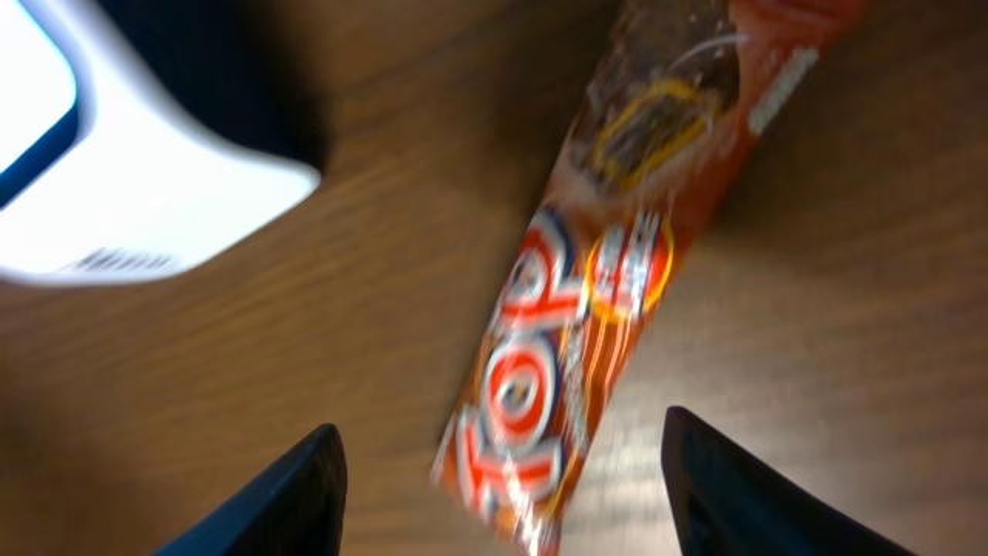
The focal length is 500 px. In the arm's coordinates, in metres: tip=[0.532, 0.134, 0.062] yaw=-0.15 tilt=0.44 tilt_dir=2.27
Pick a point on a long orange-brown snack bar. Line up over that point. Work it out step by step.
Long orange-brown snack bar: pixel (707, 61)
Going straight down, the gripper lands at: (543, 383)
Offset right in the picture ≈ 0.037 m
Offset up in the picture ≈ 0.079 m
Picture right, in the arm's axes = (cos(yaw), sin(yaw)) = (cos(-0.15), sin(-0.15)) = (0.989, -0.149)
Picture up, in the arm's axes = (-sin(yaw), cos(yaw)) = (0.149, 0.989)
Move = offset right × picture right + offset up × picture up = 0.037 × (0.989, -0.149) + 0.079 × (0.149, 0.989) = (0.048, 0.073) m
Goal = tip + move = (0.532, 0.134) + (0.048, 0.073) = (0.580, 0.207) m
Distance to move = √(0.048² + 0.073²) = 0.087 m
Lined up before the move (within 0.02 m)? 0.087 ≥ 0.02, so no
